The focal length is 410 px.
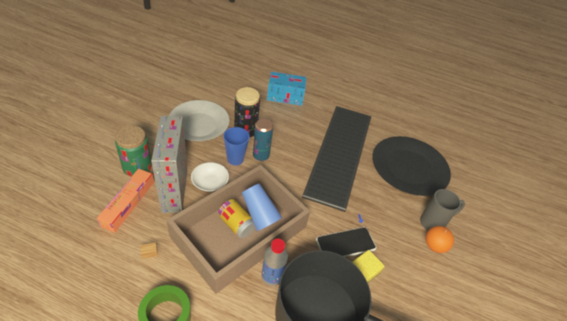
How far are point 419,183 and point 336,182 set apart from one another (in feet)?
0.875

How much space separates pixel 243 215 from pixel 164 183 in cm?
21.1

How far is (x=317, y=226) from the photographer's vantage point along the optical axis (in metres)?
1.129

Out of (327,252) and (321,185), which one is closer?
(327,252)

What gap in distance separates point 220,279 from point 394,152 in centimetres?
71.8

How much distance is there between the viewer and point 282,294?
982 mm

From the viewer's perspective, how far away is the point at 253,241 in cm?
107.2

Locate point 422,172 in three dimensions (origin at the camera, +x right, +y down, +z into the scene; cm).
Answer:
(44.1, 3.9, 130.4)

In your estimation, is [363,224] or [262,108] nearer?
[363,224]

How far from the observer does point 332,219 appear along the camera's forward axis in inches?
45.23

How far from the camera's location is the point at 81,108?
1.332m

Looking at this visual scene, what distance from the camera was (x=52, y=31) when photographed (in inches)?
62.96

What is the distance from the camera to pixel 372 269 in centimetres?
101.8

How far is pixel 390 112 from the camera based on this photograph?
1497 mm

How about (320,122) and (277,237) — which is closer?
(277,237)

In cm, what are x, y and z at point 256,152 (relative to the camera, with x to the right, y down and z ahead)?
(-8.1, -2.5, 123.9)

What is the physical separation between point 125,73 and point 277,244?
934 mm
